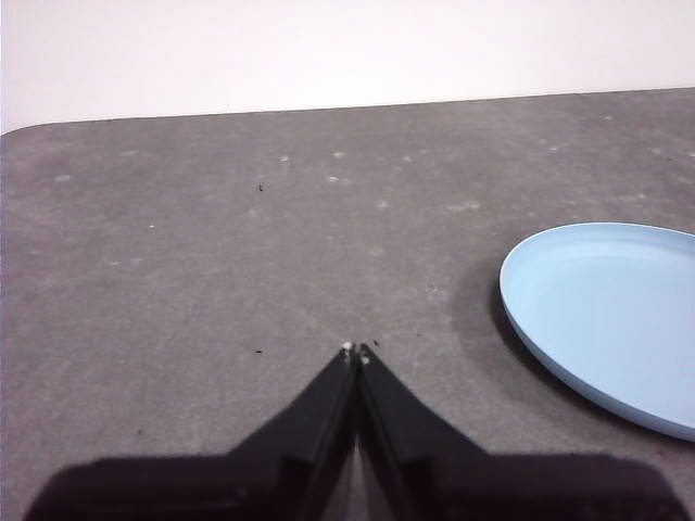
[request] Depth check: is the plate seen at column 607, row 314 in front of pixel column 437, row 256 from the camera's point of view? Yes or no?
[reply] yes
